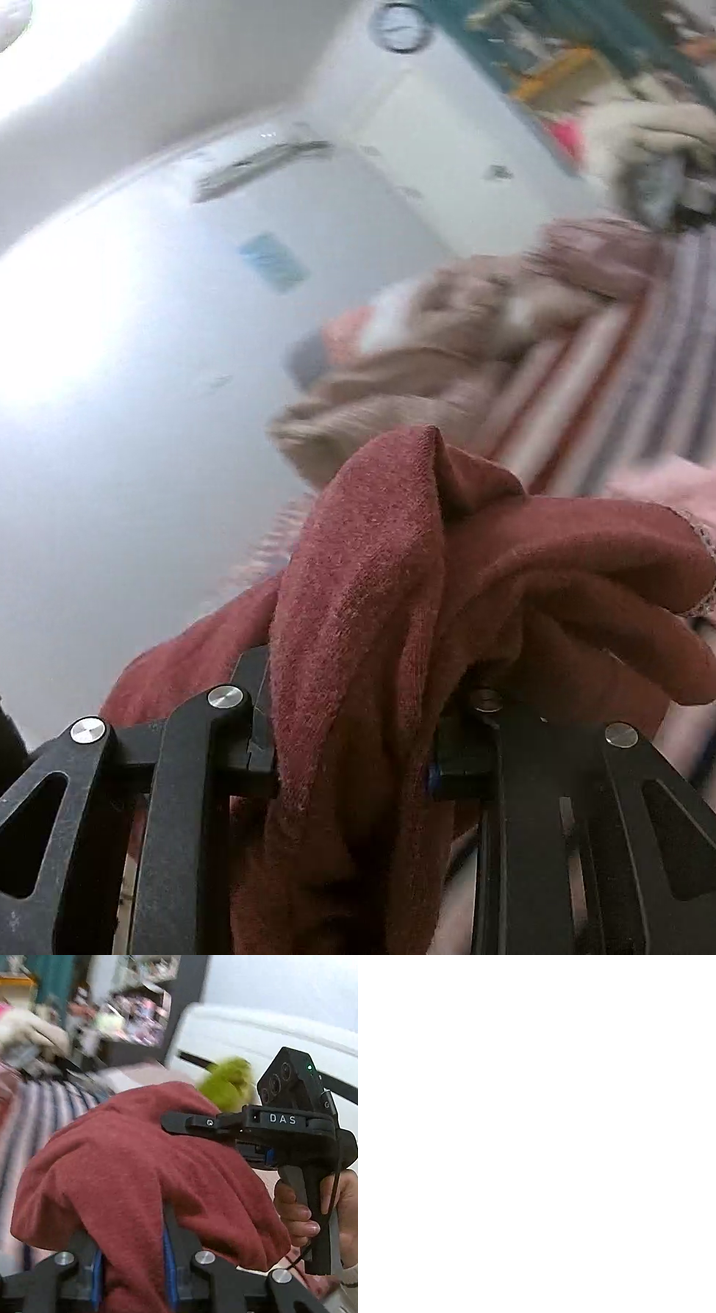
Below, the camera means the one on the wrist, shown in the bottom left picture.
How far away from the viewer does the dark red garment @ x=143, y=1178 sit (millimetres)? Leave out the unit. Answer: 101
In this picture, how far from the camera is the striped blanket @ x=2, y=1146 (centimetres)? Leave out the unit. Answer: 63.6
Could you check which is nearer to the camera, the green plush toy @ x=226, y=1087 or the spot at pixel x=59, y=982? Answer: green plush toy @ x=226, y=1087
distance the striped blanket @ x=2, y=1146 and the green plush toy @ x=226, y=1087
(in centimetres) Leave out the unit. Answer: 80.0
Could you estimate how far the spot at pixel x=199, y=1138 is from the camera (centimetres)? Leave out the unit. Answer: 15.3
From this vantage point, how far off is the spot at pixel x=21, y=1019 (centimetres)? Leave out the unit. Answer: 142.2
